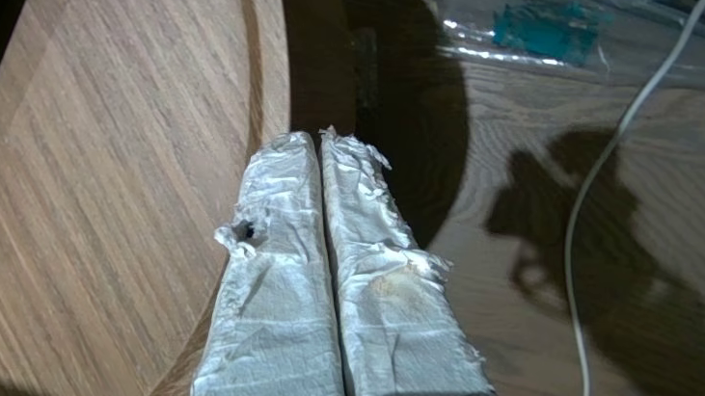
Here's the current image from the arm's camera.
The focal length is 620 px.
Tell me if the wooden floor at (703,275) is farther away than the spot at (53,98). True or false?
True
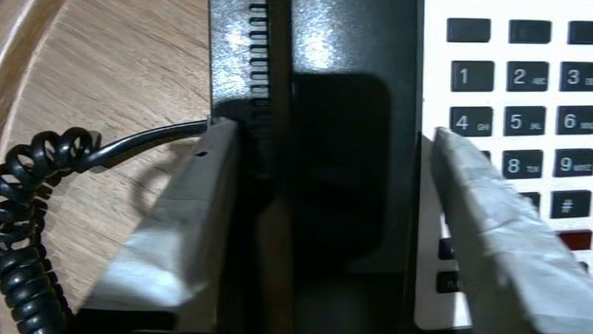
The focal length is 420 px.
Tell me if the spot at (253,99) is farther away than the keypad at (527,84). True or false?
False
